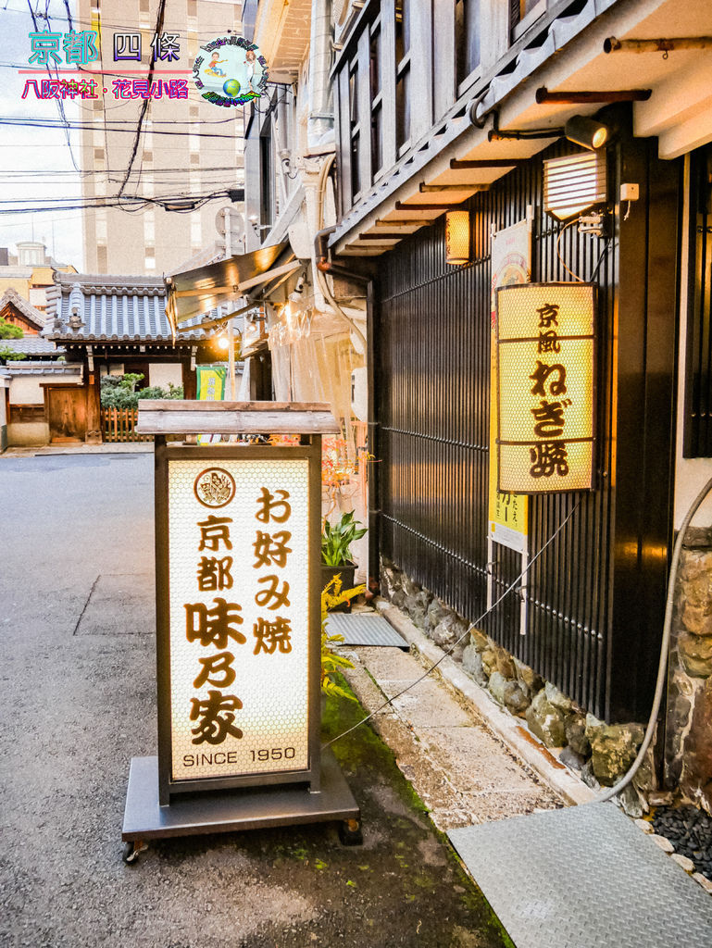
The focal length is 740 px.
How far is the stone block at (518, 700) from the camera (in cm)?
649.6
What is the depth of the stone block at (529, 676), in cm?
629.7
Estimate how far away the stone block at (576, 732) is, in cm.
553.1
